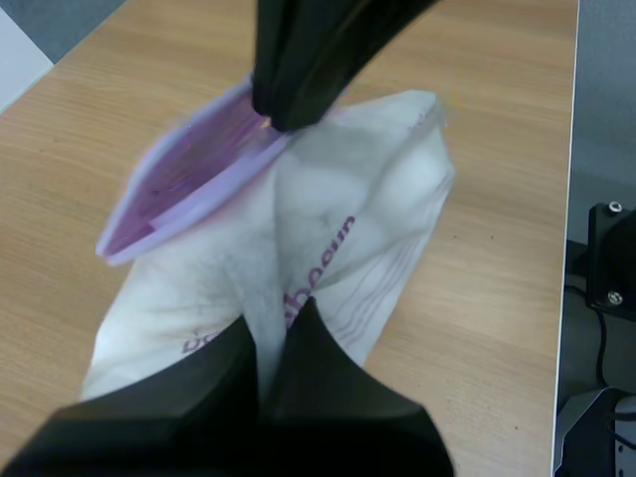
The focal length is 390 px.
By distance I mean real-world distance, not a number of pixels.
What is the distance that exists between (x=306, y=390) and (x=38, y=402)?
214mm

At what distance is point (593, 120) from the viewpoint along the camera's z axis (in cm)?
68.3

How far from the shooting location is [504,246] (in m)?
0.256

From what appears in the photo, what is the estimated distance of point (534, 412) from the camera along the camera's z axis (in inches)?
8.08

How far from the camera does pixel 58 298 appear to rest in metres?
0.234

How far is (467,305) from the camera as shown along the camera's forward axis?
0.236 metres

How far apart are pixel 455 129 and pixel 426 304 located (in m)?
0.153

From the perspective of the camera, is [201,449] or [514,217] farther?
[514,217]

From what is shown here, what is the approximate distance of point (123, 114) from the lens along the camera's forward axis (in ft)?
1.042

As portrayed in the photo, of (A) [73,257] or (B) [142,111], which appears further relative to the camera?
(B) [142,111]

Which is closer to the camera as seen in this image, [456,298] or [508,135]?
[456,298]

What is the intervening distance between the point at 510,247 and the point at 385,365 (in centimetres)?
11.7

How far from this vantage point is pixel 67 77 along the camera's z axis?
0.342 m

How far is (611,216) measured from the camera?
0.899ft

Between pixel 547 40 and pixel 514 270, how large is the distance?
261 mm

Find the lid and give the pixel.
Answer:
(184, 194)

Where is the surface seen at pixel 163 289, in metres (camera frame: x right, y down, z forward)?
(-0.051, 0.017, 0.122)

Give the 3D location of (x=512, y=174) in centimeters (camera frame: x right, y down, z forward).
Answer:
(14.0, -4.7, 28.7)
